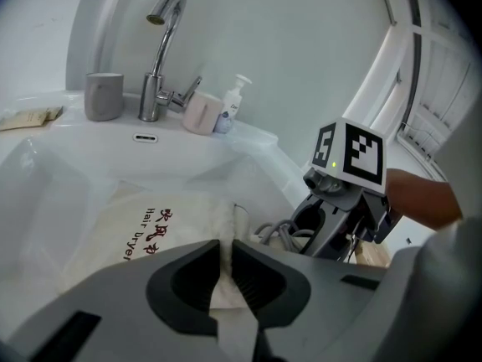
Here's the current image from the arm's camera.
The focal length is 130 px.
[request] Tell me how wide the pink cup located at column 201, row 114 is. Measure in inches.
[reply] about 3.1 in
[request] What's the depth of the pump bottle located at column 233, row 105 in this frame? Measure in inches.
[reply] about 12.1 in
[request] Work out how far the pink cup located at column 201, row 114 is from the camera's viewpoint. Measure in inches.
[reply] about 10.4 in
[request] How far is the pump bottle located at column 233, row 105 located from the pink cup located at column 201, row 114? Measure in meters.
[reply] about 0.103 m
